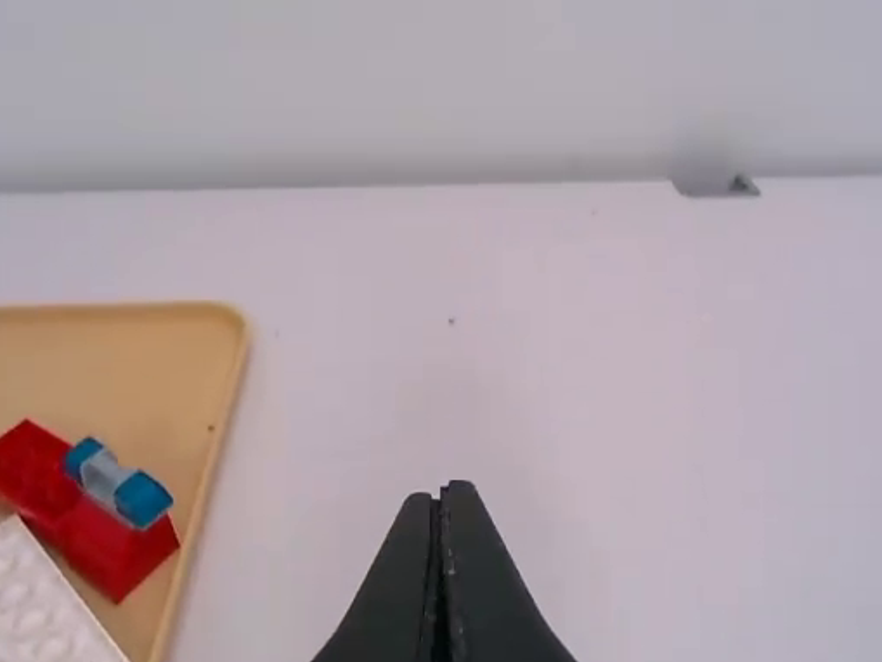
fingertip offset to the white brick at column 35, row 605: Left 0.148 metres; down 0.144 metres; forward 0.098 metres.
